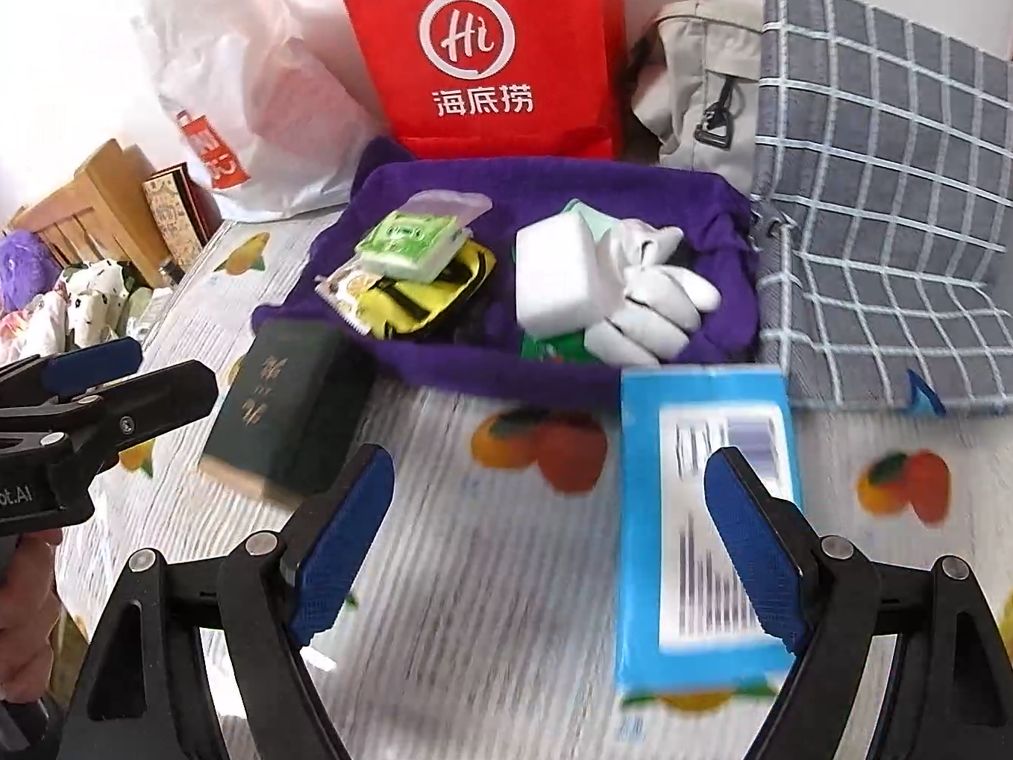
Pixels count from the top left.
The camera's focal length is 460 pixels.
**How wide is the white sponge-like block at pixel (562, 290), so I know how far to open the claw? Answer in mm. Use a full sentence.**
Edge to edge, the white sponge-like block at pixel (562, 290) spans 56 mm.

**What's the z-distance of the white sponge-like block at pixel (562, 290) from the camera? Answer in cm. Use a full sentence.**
From the viewpoint of this photo, the white sponge-like block at pixel (562, 290) is 28.2 cm away.

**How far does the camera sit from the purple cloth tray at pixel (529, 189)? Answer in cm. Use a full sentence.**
The purple cloth tray at pixel (529, 189) sits 39.8 cm from the camera.

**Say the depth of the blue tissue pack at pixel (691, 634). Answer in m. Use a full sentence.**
Seen from the camera, the blue tissue pack at pixel (691, 634) lies at a depth of 0.155 m.

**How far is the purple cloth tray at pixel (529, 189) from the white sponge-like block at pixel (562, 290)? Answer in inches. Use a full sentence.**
The straight-line distance between the purple cloth tray at pixel (529, 189) and the white sponge-like block at pixel (562, 290) is 6.1 in.

